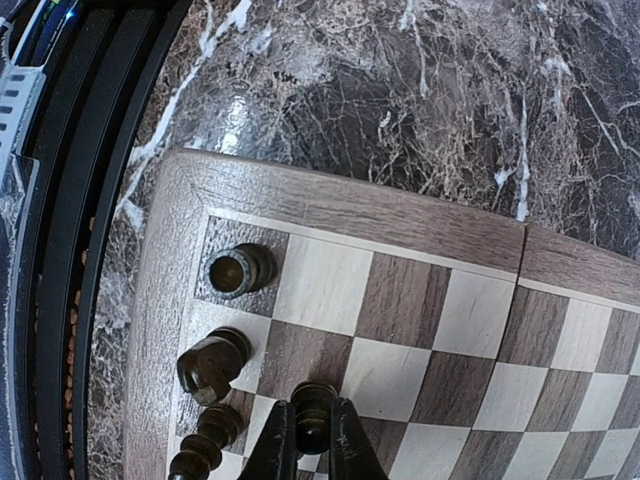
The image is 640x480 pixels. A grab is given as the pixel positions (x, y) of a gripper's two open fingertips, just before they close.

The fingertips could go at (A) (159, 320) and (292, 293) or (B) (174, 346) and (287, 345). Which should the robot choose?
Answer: B

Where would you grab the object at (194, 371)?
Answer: [[222, 309], [233, 390]]

